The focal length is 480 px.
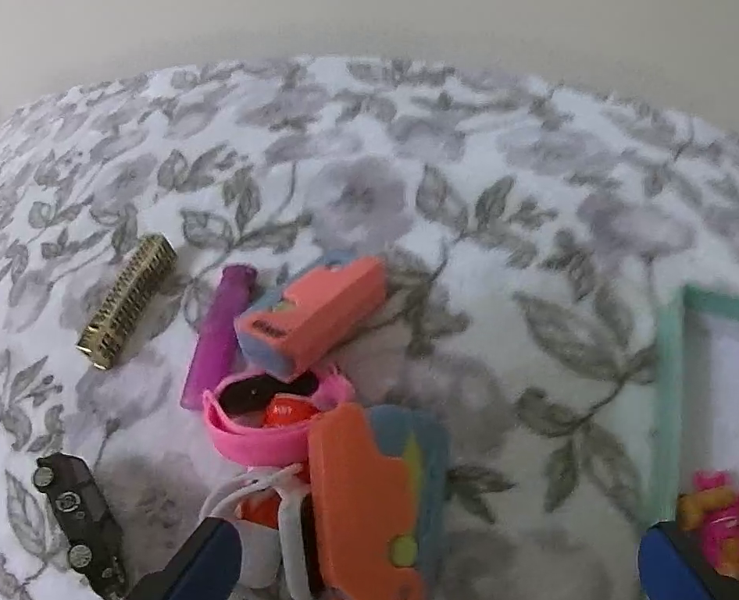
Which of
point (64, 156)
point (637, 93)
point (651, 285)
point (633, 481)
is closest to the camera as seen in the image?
point (633, 481)

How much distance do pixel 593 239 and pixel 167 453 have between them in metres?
0.234

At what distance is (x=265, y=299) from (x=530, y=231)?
0.137 m

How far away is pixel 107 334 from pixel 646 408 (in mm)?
262

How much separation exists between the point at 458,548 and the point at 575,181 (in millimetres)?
212

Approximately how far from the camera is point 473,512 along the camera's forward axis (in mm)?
163

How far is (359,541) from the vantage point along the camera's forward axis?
5.21 inches

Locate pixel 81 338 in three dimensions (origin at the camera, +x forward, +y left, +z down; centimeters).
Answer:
(22.3, 15.4, 1.3)

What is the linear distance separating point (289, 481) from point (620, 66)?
0.374m

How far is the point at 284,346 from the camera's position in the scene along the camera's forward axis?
0.582 feet

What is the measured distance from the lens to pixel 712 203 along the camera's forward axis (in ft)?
0.792

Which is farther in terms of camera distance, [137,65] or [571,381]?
[137,65]

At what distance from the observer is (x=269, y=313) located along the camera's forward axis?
0.192 metres

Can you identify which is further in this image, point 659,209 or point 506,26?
point 506,26

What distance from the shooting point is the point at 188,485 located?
0.186 metres

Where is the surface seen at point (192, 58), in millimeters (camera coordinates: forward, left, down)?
(471, 205, -278)

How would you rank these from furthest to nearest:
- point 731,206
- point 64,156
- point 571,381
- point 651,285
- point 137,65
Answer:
1. point 137,65
2. point 64,156
3. point 731,206
4. point 651,285
5. point 571,381

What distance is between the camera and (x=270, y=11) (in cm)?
40.4

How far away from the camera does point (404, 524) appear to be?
0.144 m

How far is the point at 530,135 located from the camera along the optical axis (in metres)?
0.291

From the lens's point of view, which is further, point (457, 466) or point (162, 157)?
point (162, 157)

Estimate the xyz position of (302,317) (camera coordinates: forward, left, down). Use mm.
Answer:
(187, 26, 6)

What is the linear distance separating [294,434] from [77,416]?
14.3 centimetres
